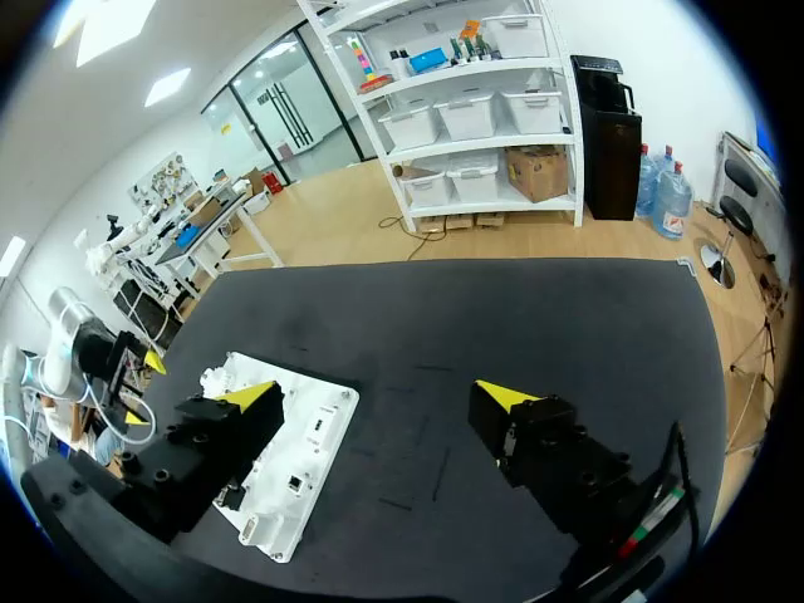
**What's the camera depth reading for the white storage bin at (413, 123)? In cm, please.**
120.6 centimeters.

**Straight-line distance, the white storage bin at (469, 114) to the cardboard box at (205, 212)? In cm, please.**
183.9 centimeters.

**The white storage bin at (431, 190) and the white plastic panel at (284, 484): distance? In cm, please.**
156.1 centimeters.

